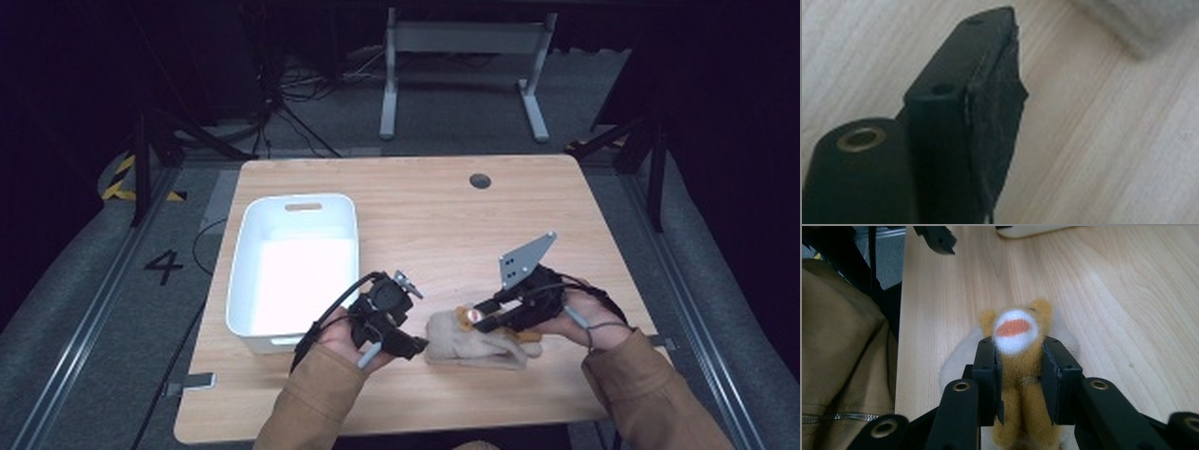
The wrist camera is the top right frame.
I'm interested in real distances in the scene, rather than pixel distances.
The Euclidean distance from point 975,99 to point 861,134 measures 1.7 cm.
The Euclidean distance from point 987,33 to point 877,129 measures 2.9 cm.
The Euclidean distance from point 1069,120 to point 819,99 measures 8.7 cm.
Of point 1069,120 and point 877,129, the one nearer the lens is point 877,129.
